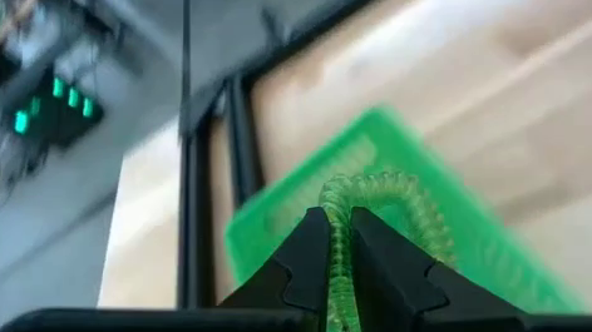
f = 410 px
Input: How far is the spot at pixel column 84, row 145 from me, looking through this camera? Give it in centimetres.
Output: approx. 288.5 cm
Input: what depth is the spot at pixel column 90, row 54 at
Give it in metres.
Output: approx. 3.191 m
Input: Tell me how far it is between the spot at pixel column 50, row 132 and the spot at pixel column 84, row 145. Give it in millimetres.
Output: approx. 420 mm
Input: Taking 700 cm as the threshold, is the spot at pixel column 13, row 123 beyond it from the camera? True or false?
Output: false
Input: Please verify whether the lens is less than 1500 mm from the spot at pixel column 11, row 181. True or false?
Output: false
